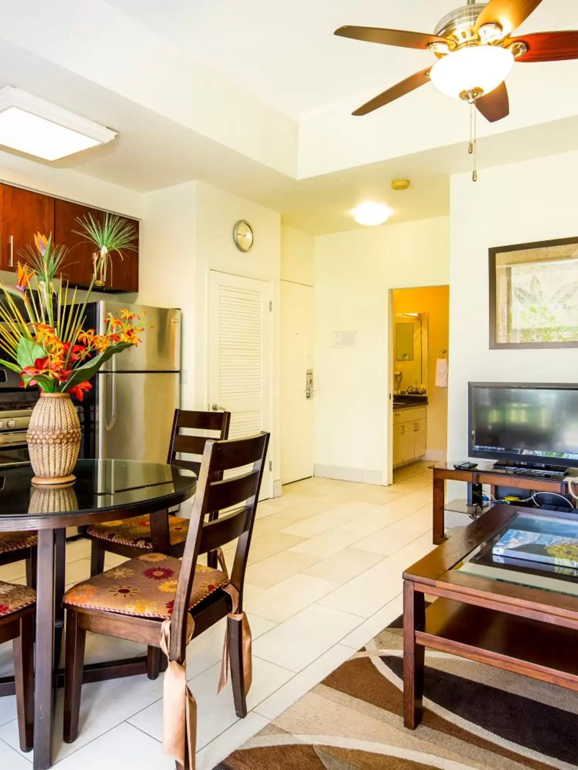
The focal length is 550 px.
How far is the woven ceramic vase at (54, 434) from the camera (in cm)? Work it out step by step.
Endpoints: (53, 392), (53, 486)
Actual span: about 33.4 cm
Span in the image = 486 - 392 = 94 px
Distance = focal length * actual span / span in the image = 550 * 33.4 / 94 = 195.4 cm
